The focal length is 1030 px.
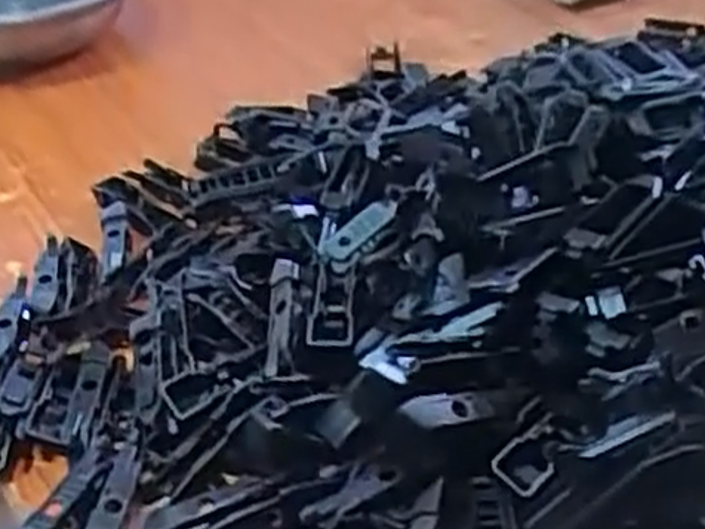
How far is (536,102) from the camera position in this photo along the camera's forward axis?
0.495 m

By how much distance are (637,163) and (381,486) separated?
0.177 metres

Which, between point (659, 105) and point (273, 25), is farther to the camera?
point (273, 25)

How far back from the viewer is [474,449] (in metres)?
0.396

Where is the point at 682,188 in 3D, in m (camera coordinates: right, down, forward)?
(0.135, -0.031, 0.441)

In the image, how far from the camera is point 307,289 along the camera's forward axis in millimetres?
457

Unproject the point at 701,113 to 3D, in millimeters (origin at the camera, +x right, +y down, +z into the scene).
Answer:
(153, -67, 473)

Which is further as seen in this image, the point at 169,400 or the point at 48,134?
the point at 48,134

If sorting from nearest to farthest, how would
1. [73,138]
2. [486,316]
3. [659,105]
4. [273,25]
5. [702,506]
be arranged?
[702,506] < [486,316] < [659,105] < [73,138] < [273,25]

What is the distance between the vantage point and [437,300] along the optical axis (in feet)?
1.440

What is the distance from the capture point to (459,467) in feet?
1.287

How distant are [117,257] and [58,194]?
96 mm

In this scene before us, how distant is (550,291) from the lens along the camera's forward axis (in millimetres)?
415

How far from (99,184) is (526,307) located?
277 mm

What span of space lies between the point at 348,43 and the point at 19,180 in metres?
0.254

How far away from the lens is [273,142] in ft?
1.971

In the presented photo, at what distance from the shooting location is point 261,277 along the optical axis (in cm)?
47.2

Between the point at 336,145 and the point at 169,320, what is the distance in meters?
0.154

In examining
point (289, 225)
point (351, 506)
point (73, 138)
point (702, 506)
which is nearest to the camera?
point (702, 506)

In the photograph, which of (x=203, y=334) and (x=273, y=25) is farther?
(x=273, y=25)

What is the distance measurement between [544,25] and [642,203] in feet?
1.312

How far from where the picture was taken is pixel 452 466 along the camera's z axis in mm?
388

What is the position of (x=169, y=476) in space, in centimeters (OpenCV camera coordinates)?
(-7.5, 8.7, 41.9)
